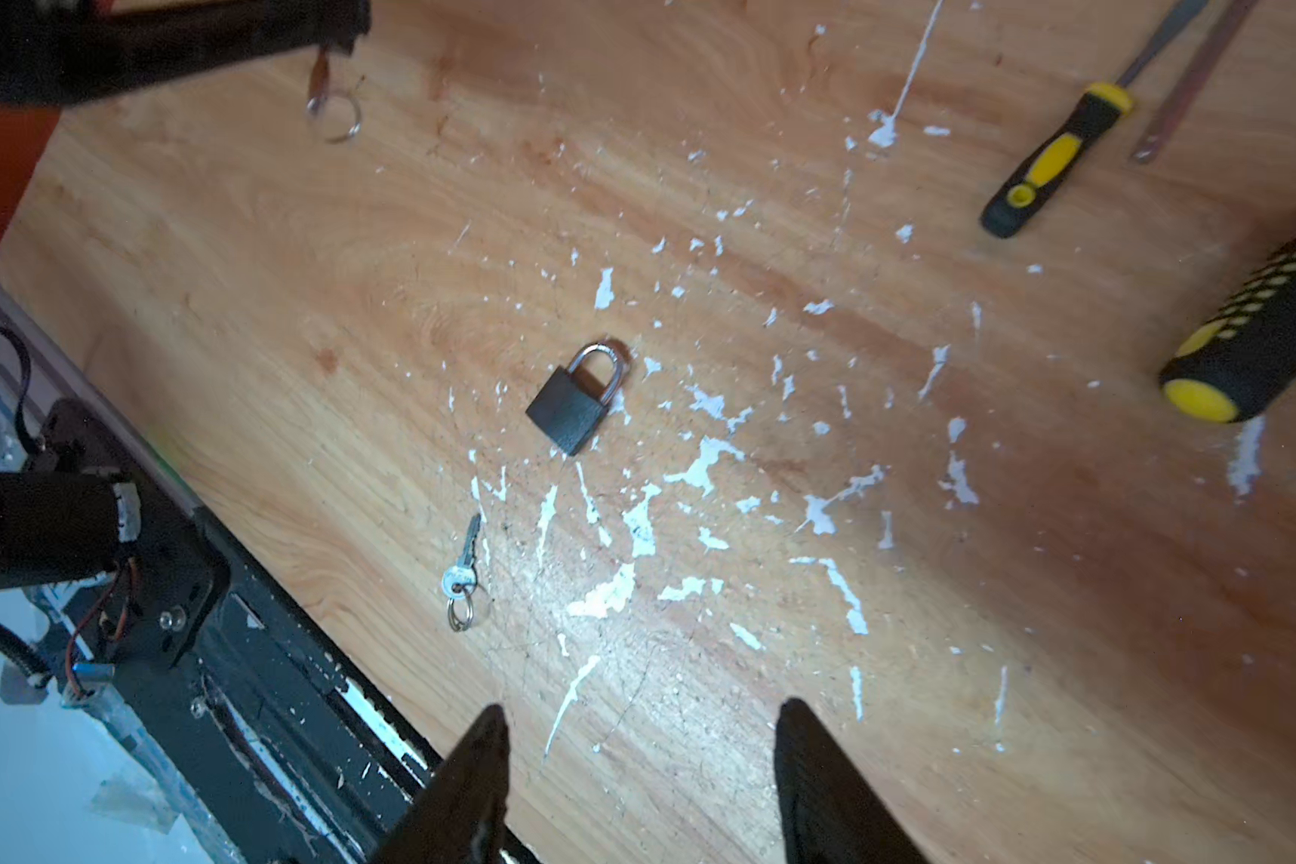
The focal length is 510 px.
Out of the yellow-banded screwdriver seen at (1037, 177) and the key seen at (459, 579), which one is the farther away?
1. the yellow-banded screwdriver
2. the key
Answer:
2.
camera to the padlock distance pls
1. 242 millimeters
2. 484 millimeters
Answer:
1.
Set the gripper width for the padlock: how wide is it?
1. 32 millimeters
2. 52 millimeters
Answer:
1.
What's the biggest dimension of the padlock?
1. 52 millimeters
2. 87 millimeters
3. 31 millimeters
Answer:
1.
